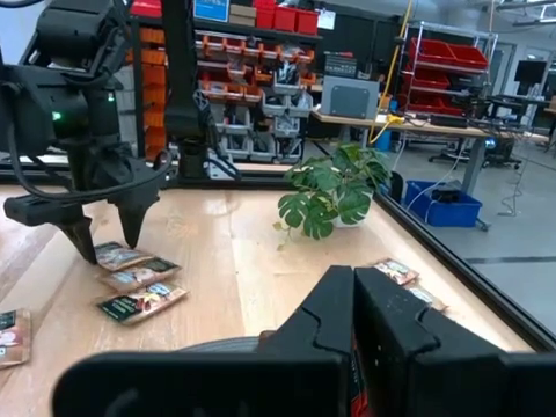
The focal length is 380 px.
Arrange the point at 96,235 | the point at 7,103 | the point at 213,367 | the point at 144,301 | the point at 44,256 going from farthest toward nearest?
1. the point at 96,235
2. the point at 44,256
3. the point at 144,301
4. the point at 7,103
5. the point at 213,367

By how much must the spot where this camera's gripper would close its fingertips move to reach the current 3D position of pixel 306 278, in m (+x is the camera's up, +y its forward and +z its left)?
(-0.071, 0.373, -0.016)

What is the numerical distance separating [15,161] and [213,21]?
2008 mm

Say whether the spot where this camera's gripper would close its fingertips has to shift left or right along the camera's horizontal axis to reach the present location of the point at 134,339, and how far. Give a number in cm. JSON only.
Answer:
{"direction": "left", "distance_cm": 15.4}

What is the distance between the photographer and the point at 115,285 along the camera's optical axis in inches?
17.00

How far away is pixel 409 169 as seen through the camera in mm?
3778

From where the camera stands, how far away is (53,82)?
0.375 m

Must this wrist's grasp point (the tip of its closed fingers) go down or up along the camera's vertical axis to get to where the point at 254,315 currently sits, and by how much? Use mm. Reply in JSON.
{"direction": "down", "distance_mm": 96}

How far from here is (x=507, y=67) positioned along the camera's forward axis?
176.51 inches

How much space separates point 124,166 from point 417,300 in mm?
433

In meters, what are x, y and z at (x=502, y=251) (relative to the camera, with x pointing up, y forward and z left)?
(-0.304, 2.468, -1.565)

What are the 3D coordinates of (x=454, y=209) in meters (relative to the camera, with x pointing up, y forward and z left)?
(-0.005, 2.747, -1.351)

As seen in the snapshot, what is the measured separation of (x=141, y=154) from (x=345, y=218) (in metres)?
2.408

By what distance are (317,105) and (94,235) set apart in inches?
82.64

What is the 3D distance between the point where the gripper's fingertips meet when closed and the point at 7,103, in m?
0.372

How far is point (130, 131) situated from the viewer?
2671 millimetres

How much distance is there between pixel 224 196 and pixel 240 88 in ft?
5.527

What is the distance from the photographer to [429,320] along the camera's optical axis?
0.067 meters

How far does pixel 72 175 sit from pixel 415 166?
393.0cm

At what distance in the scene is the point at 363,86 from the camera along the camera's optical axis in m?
2.267

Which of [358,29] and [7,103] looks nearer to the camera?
[7,103]

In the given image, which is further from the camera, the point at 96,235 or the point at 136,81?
the point at 136,81

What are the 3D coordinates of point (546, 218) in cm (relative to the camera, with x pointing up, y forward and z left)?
(-8.9, 313.7, -241.3)

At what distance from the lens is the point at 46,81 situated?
0.370m

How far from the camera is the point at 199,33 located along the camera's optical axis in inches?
84.07

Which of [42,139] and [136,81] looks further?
[136,81]

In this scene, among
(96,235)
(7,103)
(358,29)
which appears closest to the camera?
(7,103)
